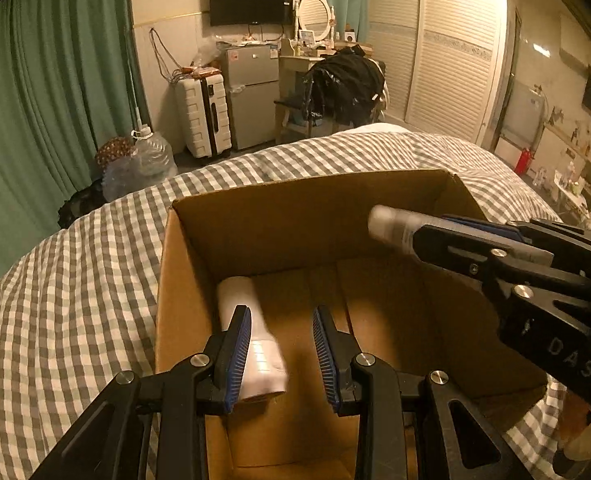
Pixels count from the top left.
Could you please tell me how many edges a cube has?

Twelve edges.

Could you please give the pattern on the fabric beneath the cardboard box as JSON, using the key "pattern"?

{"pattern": "checked"}

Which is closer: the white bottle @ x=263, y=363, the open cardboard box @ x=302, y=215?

the white bottle

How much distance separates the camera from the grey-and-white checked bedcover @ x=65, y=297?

16.5 centimetres

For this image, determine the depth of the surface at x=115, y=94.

129.5 centimetres

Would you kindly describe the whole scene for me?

An open cardboard box sits on a bed in a lived-in room, with a pale cylindrical item inside it and black gripper jaws reaching in from the front. Another black gripper arm comes in from the right, near a second pale item. Behind the bed are a suitcase, a small fridge, a desk area with a mirror, and louvred doors.

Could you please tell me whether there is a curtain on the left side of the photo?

Yes, there is.

